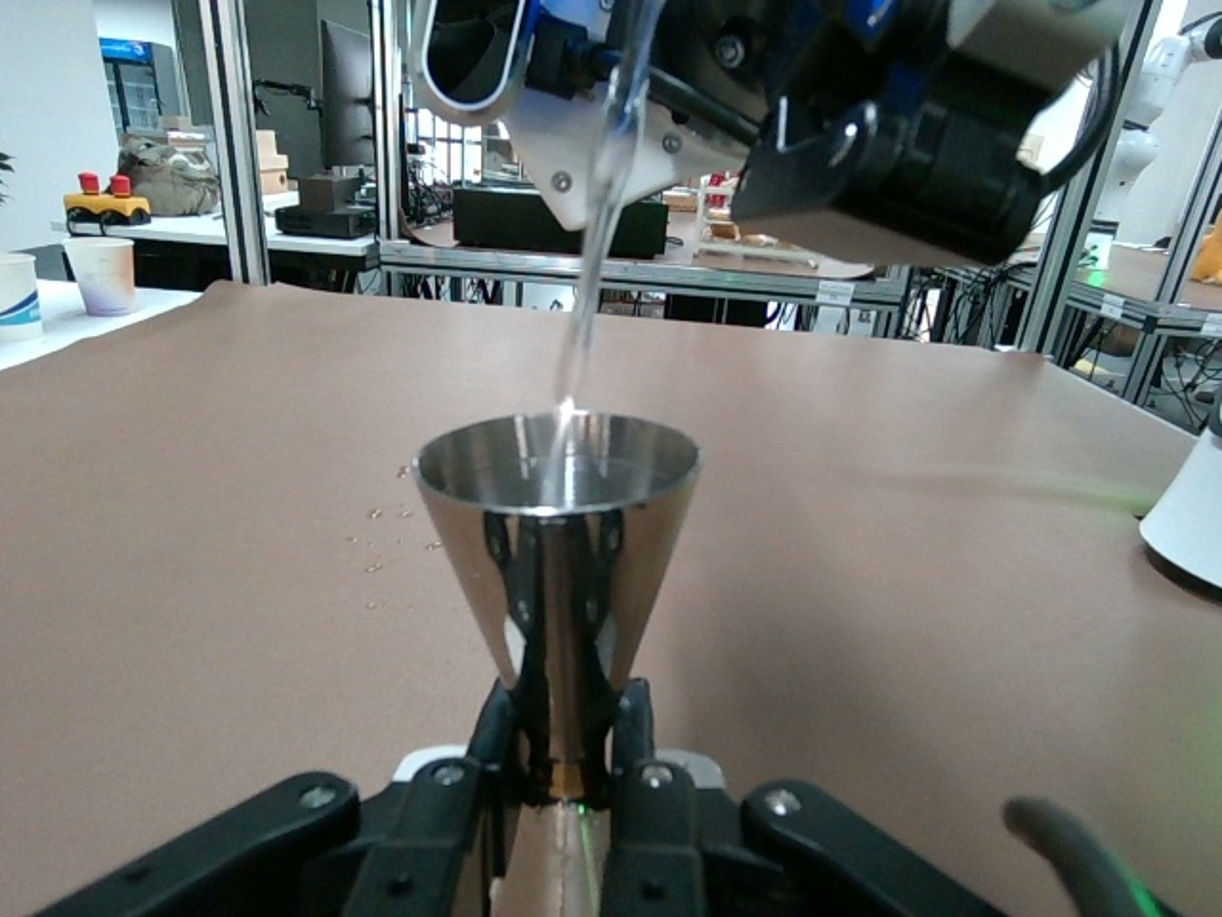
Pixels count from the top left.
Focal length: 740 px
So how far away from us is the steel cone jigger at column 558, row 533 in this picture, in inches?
Estimated at 4.0in.

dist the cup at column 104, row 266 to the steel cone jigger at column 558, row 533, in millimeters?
Best guess: 1054mm.

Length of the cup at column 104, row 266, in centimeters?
Approximately 9.5cm.

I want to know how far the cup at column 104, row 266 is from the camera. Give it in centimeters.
Estimated at 90.8cm.

